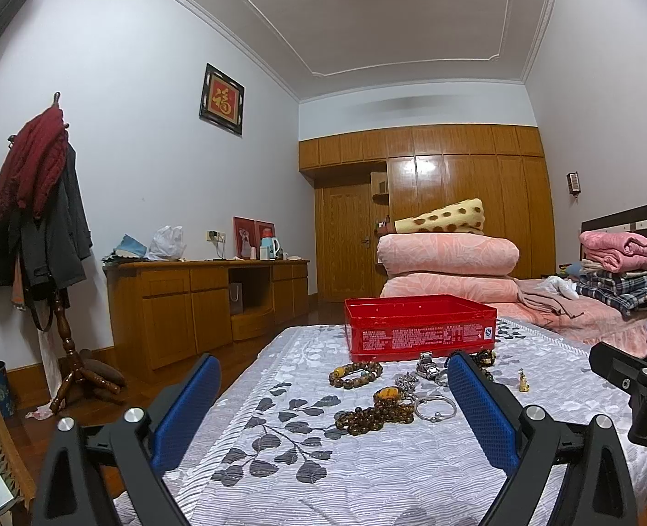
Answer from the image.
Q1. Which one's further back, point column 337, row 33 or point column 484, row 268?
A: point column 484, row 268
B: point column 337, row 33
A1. B

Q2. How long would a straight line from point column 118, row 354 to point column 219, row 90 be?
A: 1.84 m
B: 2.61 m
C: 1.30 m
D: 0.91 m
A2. B

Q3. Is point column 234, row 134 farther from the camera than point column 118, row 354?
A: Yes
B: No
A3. A

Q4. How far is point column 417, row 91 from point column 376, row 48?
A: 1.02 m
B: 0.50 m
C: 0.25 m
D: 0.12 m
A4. A

